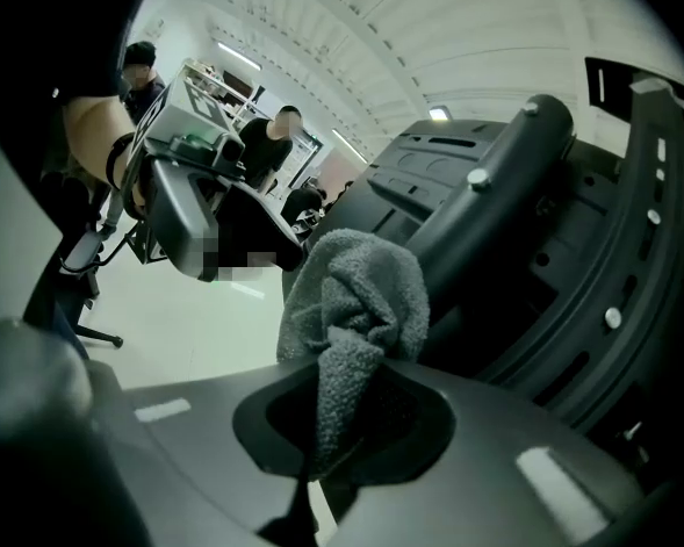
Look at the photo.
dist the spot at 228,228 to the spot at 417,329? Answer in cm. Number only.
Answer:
17.2
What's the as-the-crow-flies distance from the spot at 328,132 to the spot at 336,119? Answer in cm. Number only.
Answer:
40.0
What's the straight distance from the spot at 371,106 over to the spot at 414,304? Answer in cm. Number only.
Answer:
352.8
